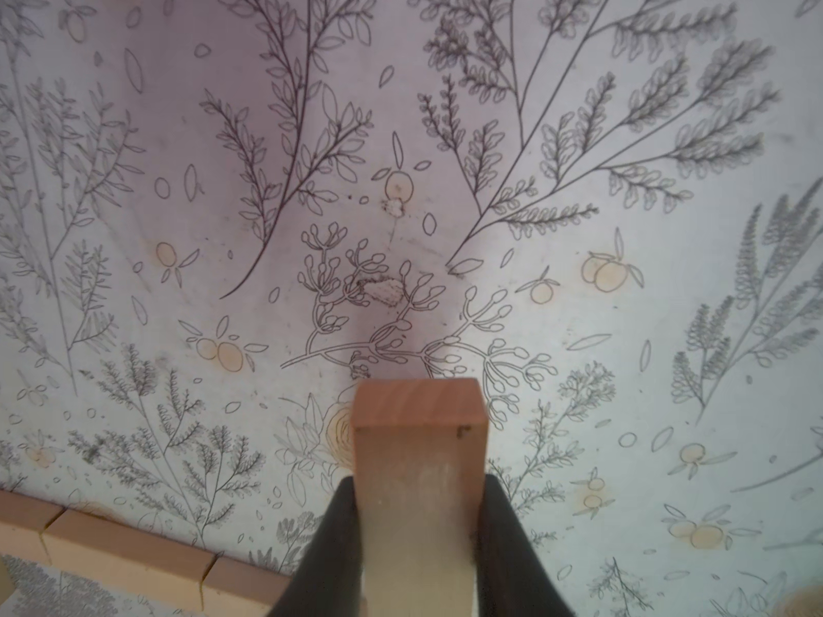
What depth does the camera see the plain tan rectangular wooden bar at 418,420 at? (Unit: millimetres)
roughly 76 millimetres
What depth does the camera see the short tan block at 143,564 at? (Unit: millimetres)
roughly 183 millimetres
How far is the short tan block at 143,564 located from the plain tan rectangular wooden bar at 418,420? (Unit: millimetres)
roughly 208 millimetres
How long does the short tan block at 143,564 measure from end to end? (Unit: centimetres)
roughly 9.0 centimetres
